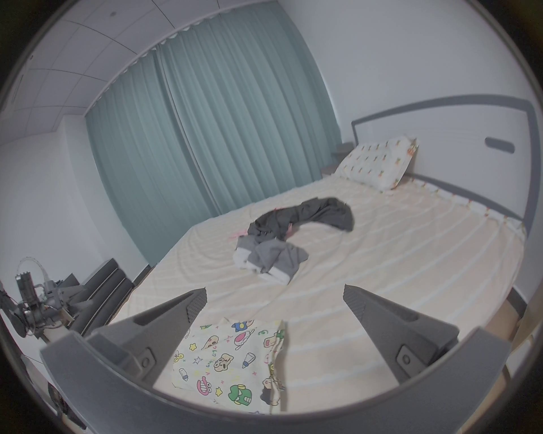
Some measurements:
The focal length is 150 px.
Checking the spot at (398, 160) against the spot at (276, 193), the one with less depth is the spot at (398, 160).
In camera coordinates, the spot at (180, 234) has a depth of 1.9m.
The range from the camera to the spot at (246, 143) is 1.5m.
